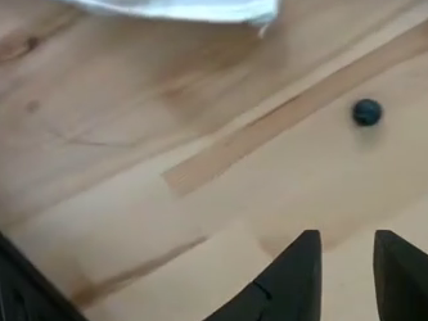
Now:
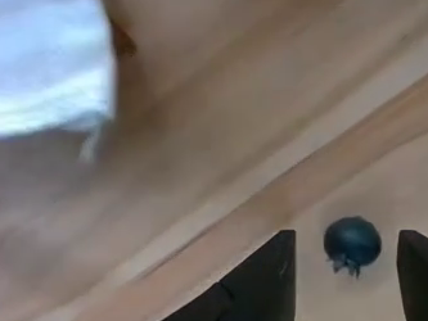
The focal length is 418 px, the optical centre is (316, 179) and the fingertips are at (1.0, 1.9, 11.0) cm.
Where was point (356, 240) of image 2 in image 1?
[370, 109]
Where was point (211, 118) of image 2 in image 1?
[309, 34]
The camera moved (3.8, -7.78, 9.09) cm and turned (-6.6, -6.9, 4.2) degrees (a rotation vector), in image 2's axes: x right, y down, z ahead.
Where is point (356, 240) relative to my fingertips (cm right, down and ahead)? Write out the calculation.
In image 1: (370, 109)
Lens distortion: small
Without the rotation = (370, 109) rotated by (6.6, 6.9, -4.2) degrees = (417, 50)
Shift in y = 50 - 240 = -190 px
Pixels from centre = 50 - 179 = -129 px
Depth = (focal length * move down - pixels from centre * move ahead) / shift = (418 * (-7.78) - (-129) * 9.09) / (-190) = (-3252.04 - (-1172.61)) / (-190) = -2079.43 / (-190) = 10.9 cm
Right of the camera = (x - centre x) * depth / focal length = (356 - 316) * 10.9 / 418 = 1.0 cm
Down from the camera = (y - centre y) * depth / focal length = (240 - 179) * 10.9 / 418 = 1.6 cm
From the fingertips = (right, down, depth) - fingertips = (1.0, 1.6, 10.9) - (1.0, 1.9, 11.0) = (0.0, -0.3, -0.1) cm
Between the fingers? yes
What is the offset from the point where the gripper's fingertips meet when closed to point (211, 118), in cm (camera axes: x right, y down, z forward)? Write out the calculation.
In image 1: (309, 34)
Lens distortion: small
Without the rotation = (309, 34) rotated by (6.6, 6.9, -4.2) degrees = (347, -24)
Shift in y = -24 - 118 = -142 px
Pixels from centre = -24 - 179 = -203 px
Depth = (focal length * move down - pixels from centre * move ahead) / shift = (418 * (-7.78) - (-203) * 9.09) / (-142) = (-3252.04 - (-1845.27)) / (-142) = -1406.77 / (-142) = 9.9 cm
Right of the camera = (x - centre x) * depth / focal length = (211 - 316) * 9.9 / 418 = -2.5 cm
Down from the camera = (y - centre y) * depth / focal length = (118 - 179) * 9.9 / 418 = -1.4 cm
From the fingertips = (right, down, depth) - fingertips = (-2.5, -1.4, 9.9) - (1.0, 1.9, 11.0) = (-3.5, -3.3, -1.1) cm
Between the fingers? no
